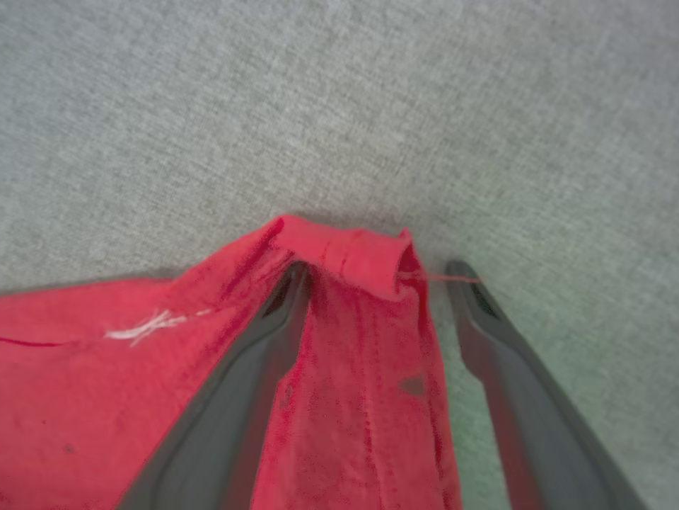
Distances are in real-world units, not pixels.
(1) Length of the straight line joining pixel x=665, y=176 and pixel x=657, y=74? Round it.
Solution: 1 in
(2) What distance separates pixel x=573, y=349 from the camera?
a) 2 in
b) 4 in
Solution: b) 4 in
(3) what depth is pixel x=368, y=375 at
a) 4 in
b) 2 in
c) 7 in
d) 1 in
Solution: a) 4 in
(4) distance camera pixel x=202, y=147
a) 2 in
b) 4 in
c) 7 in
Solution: b) 4 in
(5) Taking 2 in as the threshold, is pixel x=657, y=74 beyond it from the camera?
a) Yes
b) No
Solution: a) Yes
